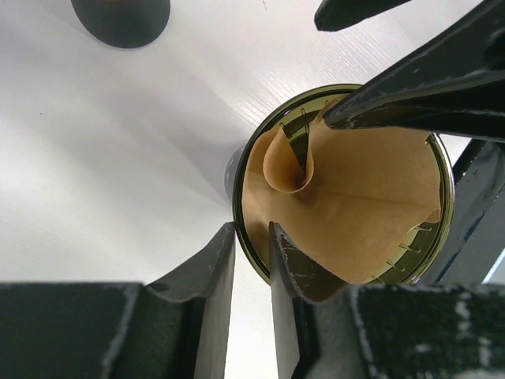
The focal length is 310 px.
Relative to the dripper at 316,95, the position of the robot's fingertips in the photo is lower.
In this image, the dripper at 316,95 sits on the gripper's right.
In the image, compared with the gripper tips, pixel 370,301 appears lower.
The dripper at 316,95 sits 153 mm from the camera.
